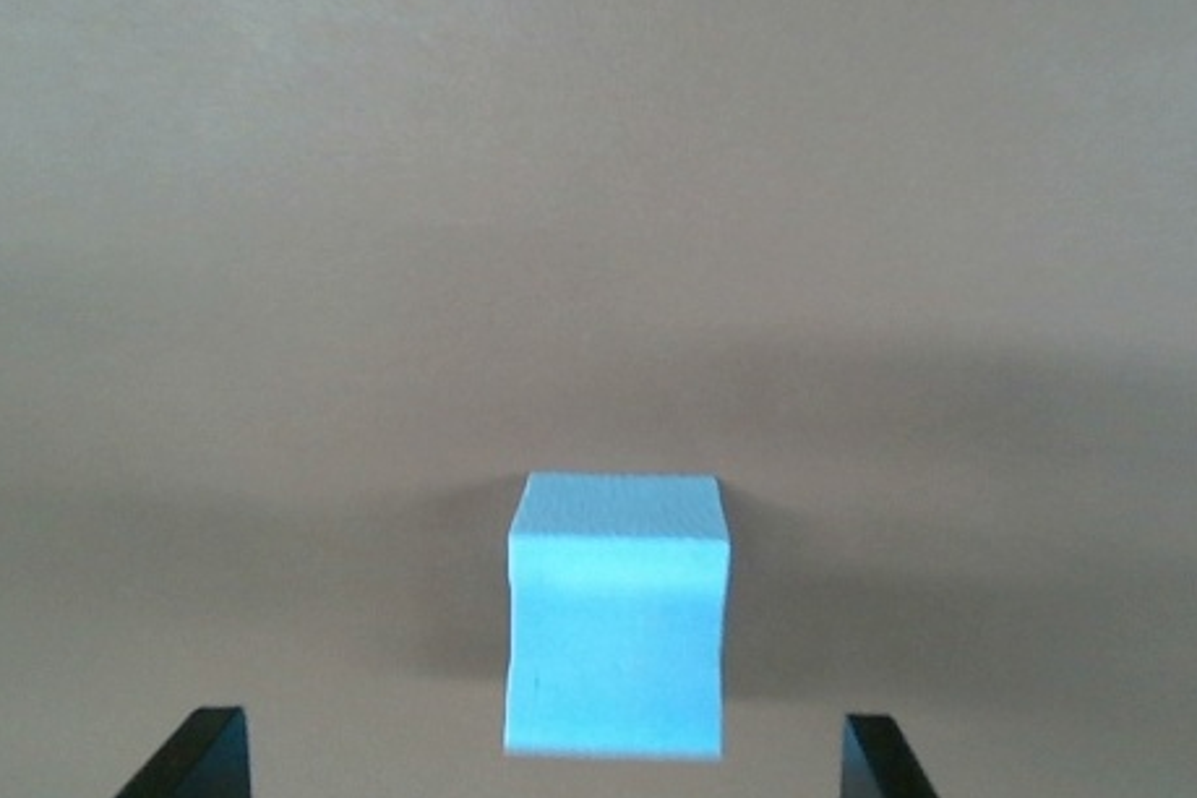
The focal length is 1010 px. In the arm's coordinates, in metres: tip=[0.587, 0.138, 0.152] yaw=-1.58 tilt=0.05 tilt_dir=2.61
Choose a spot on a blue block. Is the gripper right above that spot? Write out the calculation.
Blue block: at (619, 554)
Spot straight below the gripper: (588, 523)
Error right in the picture ~ 0.009 m
Error up in the picture ~ -0.006 m
Picture right, in the arm's axes = (cos(yaw), sin(yaw)) = (cos(-1.58), sin(-1.58)) = (-0.009, -1.000)
Picture up, in the arm's axes = (-sin(yaw), cos(yaw)) = (1.000, -0.009)
Move = error right * picture right + error up * picture up = 0.009 * (-0.009, -1.000) + (-0.006) * (1.000, -0.009) = (-0.006, -0.009) m
Target = tip + move = (0.587, 0.138) + (-0.006, -0.009) = (0.581, 0.129) m
Distance to move = sqrt((-0.006)**2 + (-0.009)**2) = 0.011 m
Lined up (within 0.02 m)? 0.011 < 0.02, so yes
